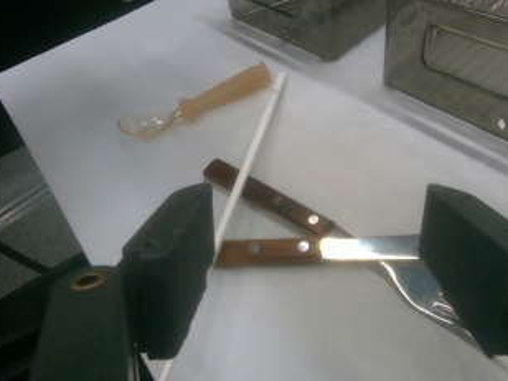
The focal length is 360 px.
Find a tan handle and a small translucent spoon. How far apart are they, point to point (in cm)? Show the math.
Tan handle: pixel (249, 79), depth ≈ 29.5 cm
Small translucent spoon: pixel (142, 126), depth ≈ 28.9 cm
Difference in the image plane ≈ 9.5 cm
Depth difference = 29.5 - 28.9 = 0.6 cm
Straight-line distance = √(difference in the image plane² + depth difference²) = √(9.5² + 0.6²) = 9.5 cm
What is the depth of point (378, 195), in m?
0.222
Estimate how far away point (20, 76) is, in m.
0.380
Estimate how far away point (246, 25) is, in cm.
37.6
